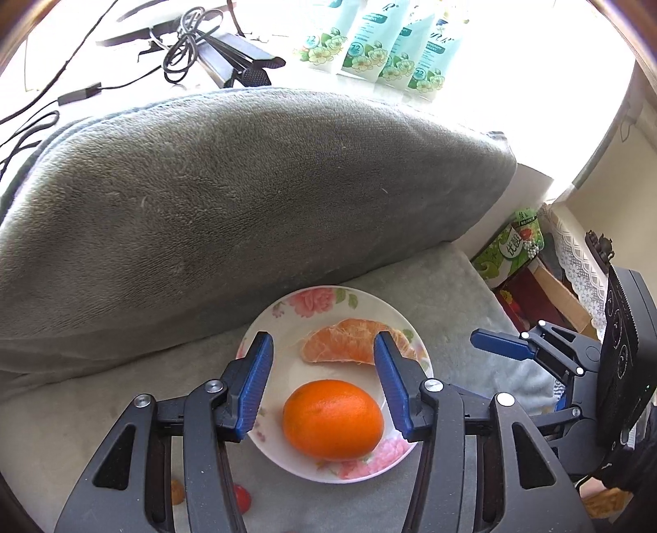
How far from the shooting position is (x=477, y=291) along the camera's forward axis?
0.335 meters

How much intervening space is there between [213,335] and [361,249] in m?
0.163

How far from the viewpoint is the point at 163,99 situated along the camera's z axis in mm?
74

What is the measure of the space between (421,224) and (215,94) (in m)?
0.235

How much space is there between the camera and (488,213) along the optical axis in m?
0.551

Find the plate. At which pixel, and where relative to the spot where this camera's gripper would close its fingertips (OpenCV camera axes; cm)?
(376,311), offset (5.3, 0.5, 11.5)

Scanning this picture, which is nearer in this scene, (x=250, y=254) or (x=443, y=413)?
(x=443, y=413)

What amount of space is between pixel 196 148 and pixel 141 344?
0.166 m

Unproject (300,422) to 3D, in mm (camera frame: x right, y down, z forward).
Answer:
(-15, 100, 145)

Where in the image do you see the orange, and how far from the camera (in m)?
(333,418), 0.145 m

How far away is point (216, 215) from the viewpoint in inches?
4.26

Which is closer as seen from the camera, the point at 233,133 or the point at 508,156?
the point at 233,133

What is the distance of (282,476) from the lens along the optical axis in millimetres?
157

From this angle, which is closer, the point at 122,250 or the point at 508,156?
the point at 122,250

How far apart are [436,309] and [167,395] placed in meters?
0.313

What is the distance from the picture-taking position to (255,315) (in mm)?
230

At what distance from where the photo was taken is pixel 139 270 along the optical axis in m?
0.097

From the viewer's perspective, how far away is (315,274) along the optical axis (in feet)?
0.774

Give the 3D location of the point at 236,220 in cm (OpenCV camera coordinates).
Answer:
(-4.3, -2.5, 11.8)
